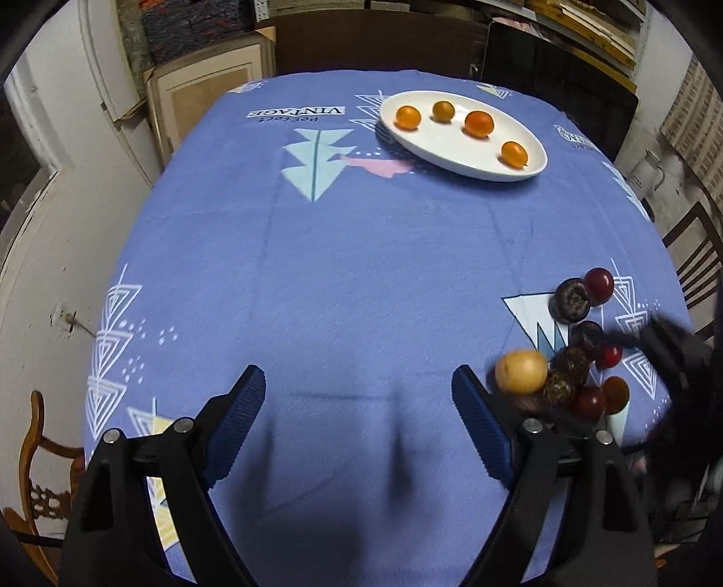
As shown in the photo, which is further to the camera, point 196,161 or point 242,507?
point 196,161

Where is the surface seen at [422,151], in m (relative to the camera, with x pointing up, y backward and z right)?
(0.166, -0.280, 0.073)

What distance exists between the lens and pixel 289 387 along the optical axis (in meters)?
0.195

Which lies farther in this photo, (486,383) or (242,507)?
(486,383)

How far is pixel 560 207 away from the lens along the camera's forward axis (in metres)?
0.292

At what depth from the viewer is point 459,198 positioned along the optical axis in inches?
11.25

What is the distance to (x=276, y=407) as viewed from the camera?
0.614ft

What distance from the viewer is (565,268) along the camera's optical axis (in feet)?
0.812

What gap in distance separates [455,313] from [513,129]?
1.205ft

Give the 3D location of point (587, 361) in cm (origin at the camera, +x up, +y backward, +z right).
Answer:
(-5.7, -18.0, 20.5)

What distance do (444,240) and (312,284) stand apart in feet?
0.438

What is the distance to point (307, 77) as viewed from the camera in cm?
48.1

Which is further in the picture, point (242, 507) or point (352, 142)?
point (352, 142)

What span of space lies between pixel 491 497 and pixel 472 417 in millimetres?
136

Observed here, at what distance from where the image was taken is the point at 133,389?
0.589 ft

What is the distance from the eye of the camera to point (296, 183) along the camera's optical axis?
0.293 metres

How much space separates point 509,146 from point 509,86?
3.205 ft

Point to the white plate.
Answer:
(452, 156)
